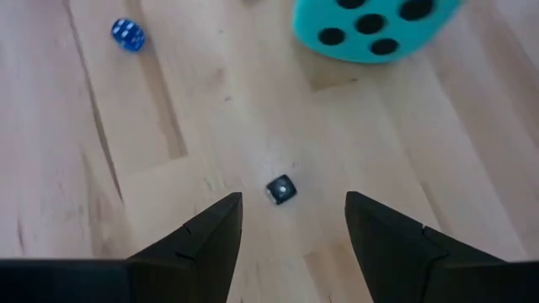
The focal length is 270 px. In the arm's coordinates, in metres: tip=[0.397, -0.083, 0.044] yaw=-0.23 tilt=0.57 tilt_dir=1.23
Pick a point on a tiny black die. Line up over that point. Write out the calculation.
Tiny black die: pixel (282, 189)
Where the gripper would land: (282, 206)
Gap right in the image ≈ 0.000 m
Gap up in the image ≈ 0.009 m
Image right, in the arm's axes = (cos(yaw), sin(yaw)) = (cos(-0.23), sin(-0.23)) = (0.974, -0.228)
Image up, in the arm's axes = (-sin(yaw), cos(yaw)) = (0.228, 0.974)
Move = gap right × image right + gap up × image up = 0.000 × (0.974, -0.228) + 0.009 × (0.228, 0.974) = (0.002, 0.009) m
Goal = tip + move = (0.397, -0.083) + (0.002, 0.009) = (0.399, -0.074) m
Distance to move = √(0.002² + 0.009²) = 0.009 m
Lined up already (within 0.02 m)? 0.009 < 0.02, so yes
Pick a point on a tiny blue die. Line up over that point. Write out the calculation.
Tiny blue die: pixel (127, 34)
Where the gripper would land: (282, 206)
Gap right in the image ≈ -0.097 m
Gap up in the image ≈ 0.105 m
Image right, in the arm's axes = (cos(yaw), sin(yaw)) = (cos(-0.23), sin(-0.23)) = (0.974, -0.228)
Image up, in the arm's axes = (-sin(yaw), cos(yaw)) = (0.228, 0.974)
Move = gap right × image right + gap up × image up = -0.097 × (0.974, -0.228) + 0.105 × (0.228, 0.974) = (-0.071, 0.124) m
Goal = tip + move = (0.397, -0.083) + (-0.071, 0.124) = (0.326, 0.041) m
Distance to move = √((-0.071)² + 0.124²) = 0.143 m
Lined up already (within 0.02 m)? 0.143 ≥ 0.02, so no
